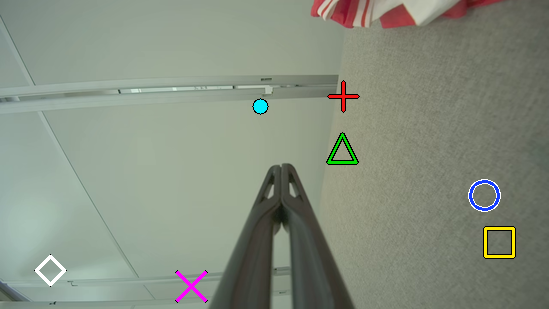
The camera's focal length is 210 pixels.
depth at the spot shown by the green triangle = 33.3 centimetres
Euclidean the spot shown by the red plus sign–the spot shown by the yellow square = 25.4 centimetres
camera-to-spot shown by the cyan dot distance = 66.6 centimetres
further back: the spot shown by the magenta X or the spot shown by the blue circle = The spot shown by the magenta X
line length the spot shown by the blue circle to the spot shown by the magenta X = 140.8 centimetres
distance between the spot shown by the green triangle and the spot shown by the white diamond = 160.6 centimetres
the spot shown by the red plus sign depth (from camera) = 32.3 centimetres
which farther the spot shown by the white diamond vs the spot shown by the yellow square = The spot shown by the white diamond
